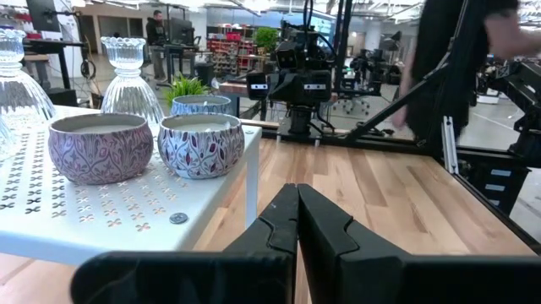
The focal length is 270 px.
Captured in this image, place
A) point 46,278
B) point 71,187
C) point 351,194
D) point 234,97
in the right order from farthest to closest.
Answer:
point 234,97 > point 351,194 > point 46,278 > point 71,187

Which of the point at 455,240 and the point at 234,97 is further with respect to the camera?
the point at 234,97

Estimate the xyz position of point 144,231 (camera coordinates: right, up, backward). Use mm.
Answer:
(-62, -38, -133)

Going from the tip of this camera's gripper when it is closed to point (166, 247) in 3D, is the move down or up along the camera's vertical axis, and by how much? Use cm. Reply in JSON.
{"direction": "down", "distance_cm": 2.4}

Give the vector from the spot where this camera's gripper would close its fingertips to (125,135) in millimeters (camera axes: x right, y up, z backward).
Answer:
(-103, 31, -63)

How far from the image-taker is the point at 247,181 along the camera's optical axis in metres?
0.354

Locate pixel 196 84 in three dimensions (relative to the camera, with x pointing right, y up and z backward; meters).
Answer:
(-0.195, 0.182, -0.705)

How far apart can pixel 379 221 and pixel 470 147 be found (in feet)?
1.790

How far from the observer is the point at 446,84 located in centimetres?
67.8

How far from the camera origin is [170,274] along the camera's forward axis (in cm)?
3.5

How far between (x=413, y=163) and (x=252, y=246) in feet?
2.360

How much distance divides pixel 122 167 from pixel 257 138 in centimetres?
16.5

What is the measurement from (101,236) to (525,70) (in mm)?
994

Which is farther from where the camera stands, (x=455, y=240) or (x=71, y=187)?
(x=455, y=240)

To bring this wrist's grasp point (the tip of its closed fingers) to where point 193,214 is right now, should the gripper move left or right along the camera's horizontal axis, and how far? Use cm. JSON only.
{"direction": "left", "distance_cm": 5.4}

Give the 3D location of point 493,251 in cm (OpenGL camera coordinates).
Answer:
(31.1, -13.6, -38.1)

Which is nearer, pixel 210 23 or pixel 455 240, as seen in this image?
pixel 455 240

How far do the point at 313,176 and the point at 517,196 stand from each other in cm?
60.1

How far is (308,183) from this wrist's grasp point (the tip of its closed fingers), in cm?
43.9

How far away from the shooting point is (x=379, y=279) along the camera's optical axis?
0.042 m

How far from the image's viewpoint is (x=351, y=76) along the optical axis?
2.178m

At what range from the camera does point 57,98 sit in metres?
3.038

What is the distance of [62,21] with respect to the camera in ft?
12.054

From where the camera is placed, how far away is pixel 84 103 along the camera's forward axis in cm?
385.5

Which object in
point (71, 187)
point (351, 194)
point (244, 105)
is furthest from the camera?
point (244, 105)

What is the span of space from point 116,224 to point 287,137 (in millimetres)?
654

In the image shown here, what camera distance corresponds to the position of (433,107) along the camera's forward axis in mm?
740
